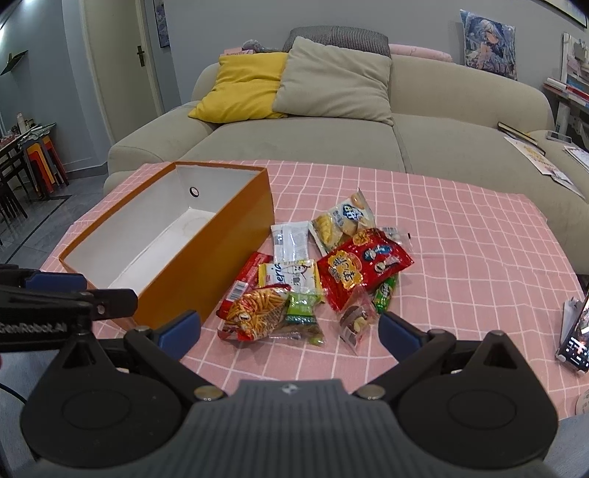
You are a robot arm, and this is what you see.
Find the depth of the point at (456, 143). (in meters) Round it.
Roughly 0.76 meters.
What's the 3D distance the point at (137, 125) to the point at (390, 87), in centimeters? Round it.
About 241 centimeters.
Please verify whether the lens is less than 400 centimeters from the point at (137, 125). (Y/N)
Y
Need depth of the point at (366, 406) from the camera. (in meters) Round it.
That's 0.05 meters.
